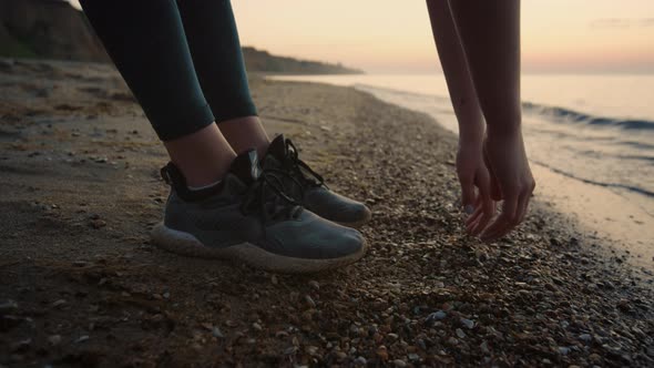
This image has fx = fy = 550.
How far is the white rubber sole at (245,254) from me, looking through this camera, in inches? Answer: 26.1
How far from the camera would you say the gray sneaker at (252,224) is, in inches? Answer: 26.3
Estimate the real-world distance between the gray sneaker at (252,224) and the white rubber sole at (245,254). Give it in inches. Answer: 1.4
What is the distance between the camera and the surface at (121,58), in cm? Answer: 58.2
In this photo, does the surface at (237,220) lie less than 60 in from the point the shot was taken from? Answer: yes
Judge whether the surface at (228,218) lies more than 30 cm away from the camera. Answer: yes
